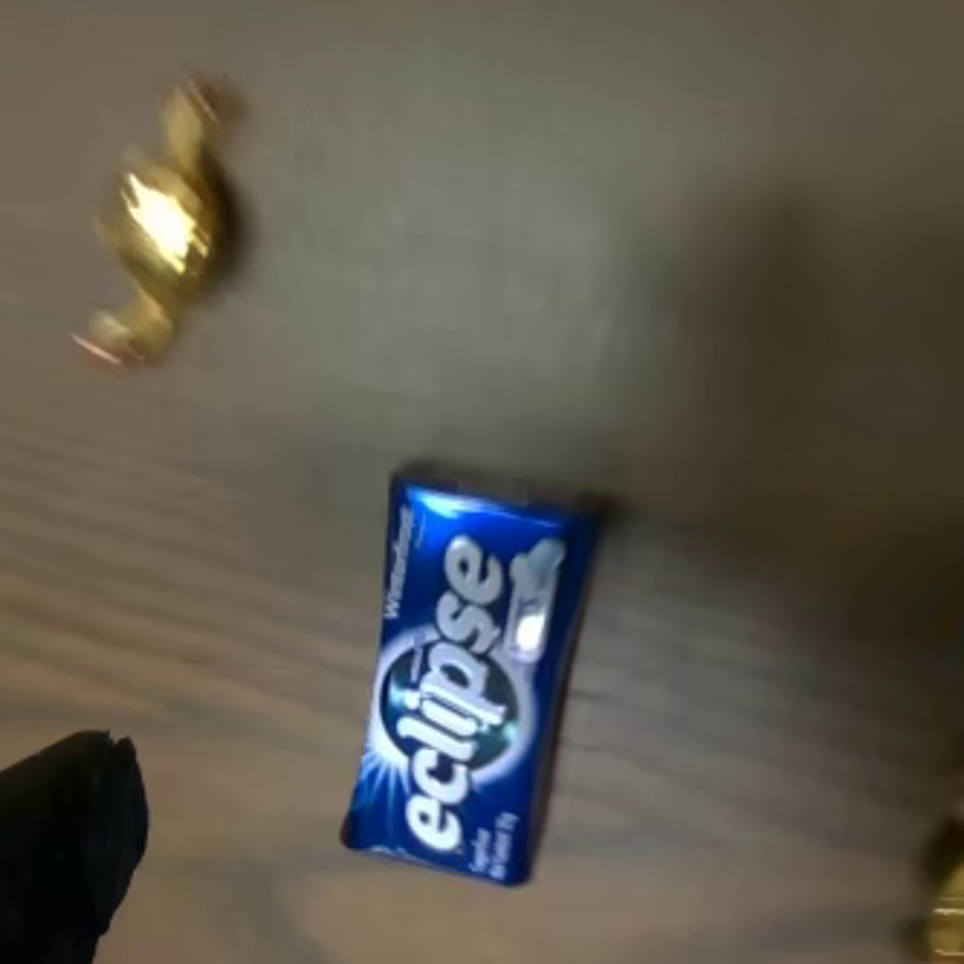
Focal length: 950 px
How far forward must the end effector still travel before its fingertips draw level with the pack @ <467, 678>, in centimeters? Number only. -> 8.6
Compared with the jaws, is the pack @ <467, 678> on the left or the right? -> left
